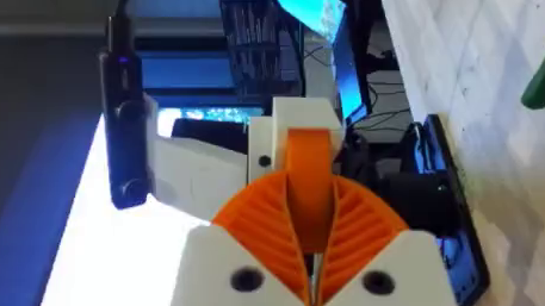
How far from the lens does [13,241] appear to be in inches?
89.87

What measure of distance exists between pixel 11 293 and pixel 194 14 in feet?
6.293

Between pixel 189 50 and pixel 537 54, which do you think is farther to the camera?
pixel 189 50

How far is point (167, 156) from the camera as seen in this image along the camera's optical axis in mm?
335

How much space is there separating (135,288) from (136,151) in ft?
7.463

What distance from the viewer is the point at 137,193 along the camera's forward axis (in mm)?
347

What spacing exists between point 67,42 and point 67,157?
81.0 cm

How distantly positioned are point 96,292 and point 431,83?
7.560 feet

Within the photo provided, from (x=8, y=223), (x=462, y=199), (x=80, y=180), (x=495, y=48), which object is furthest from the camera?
(x=80, y=180)

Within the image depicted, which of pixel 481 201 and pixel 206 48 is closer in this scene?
pixel 481 201

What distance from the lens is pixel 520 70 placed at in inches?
12.23

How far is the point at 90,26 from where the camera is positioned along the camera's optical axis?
2.829 meters

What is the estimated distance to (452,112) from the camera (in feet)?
1.438

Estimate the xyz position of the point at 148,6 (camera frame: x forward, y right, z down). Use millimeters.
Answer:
(2887, -798, -949)

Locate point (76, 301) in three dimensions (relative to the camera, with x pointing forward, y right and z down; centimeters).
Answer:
(230.8, -100.6, 77.1)

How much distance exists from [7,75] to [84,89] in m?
0.446

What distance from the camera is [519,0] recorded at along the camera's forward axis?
1.023 ft

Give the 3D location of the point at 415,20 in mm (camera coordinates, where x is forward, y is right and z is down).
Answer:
(555, 185, -171)

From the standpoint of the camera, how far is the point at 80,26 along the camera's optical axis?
2.821m

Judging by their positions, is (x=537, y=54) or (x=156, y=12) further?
(x=156, y=12)

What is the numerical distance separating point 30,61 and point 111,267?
1440 millimetres

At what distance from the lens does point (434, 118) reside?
1.551 feet

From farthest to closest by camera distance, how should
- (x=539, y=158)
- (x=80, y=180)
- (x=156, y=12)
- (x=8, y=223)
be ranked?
(x=156, y=12)
(x=80, y=180)
(x=8, y=223)
(x=539, y=158)
